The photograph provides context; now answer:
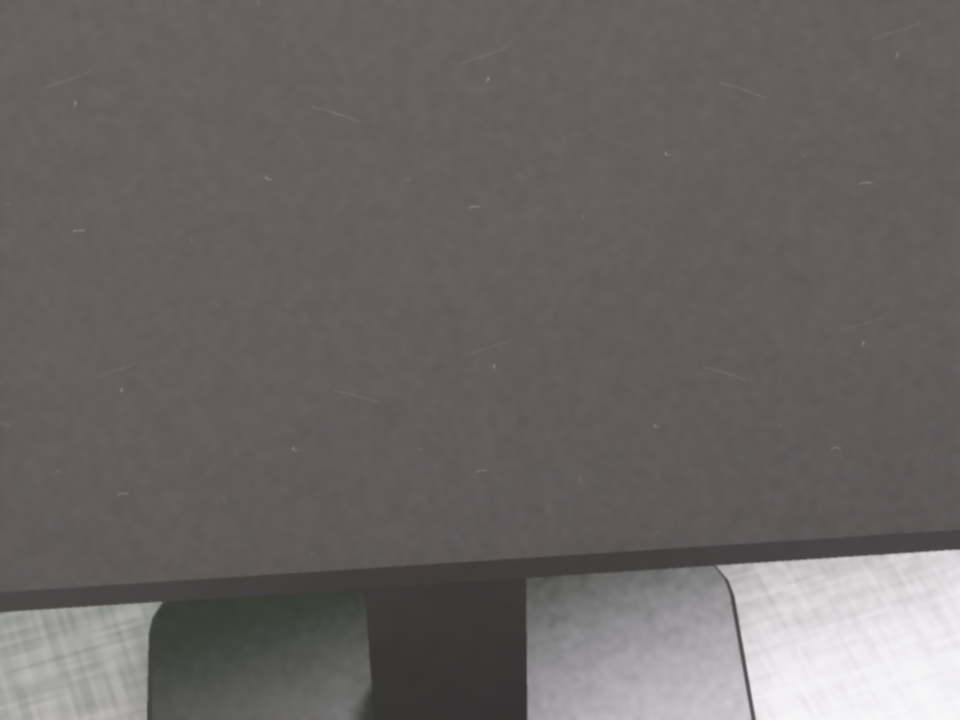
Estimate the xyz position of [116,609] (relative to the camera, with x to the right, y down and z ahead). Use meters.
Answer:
(-0.138, 0.095, 1.039)

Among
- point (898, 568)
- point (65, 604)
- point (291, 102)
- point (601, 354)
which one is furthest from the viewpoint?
point (898, 568)

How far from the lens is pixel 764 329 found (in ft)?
2.74

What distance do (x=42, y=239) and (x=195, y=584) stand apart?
16.2 centimetres

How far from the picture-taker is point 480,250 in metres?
0.80

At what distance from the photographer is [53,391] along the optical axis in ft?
2.73

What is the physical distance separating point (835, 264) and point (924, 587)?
0.26 meters

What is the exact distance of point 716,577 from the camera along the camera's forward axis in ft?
3.38

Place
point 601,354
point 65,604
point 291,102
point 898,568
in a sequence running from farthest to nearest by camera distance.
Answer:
point 898,568, point 65,604, point 601,354, point 291,102

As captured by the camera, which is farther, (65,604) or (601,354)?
(65,604)

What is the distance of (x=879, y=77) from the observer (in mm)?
766

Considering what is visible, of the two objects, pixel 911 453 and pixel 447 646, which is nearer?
pixel 911 453

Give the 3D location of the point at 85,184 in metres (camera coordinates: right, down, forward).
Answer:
(-0.112, -0.050, 0.774)

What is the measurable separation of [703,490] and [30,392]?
0.717ft

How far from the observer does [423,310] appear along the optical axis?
81.9cm

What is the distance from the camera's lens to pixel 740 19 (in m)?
0.75

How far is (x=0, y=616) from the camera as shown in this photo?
1038mm

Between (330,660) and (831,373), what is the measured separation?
0.822 feet

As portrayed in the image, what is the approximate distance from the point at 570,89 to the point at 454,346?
0.344 feet

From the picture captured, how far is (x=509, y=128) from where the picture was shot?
77.0 cm

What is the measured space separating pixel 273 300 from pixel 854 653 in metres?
0.31

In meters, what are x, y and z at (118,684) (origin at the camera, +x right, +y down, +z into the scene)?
(-0.134, 0.120, 1.014)
